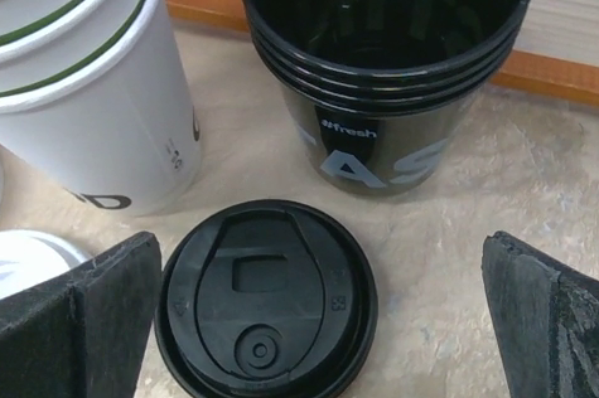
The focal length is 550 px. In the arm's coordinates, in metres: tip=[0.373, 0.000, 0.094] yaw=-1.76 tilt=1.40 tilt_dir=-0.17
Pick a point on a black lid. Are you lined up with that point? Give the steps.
Black lid: pixel (266, 311)
Spot straight below the gripper: (334, 307)
Gap right in the image ≈ -0.025 m
Gap up in the image ≈ -0.002 m
Image right, in the arm's axes = (cos(yaw), sin(yaw)) = (cos(-1.76), sin(-1.76)) = (-0.188, -0.982)
Image up, in the arm's axes = (-sin(yaw), cos(yaw)) = (0.982, -0.188)
Move = gap right * image right + gap up * image up = -0.025 * (-0.188, -0.982) + (-0.002) * (0.982, -0.188) = (0.003, 0.025) m
New position = tip + move = (0.373, 0.000) + (0.003, 0.025) = (0.376, 0.025) m
Distance to move = sqrt(0.003^2 + 0.025^2) = 0.025 m
Lined up (within 0.02 m)? 0.025 >= 0.02, so no
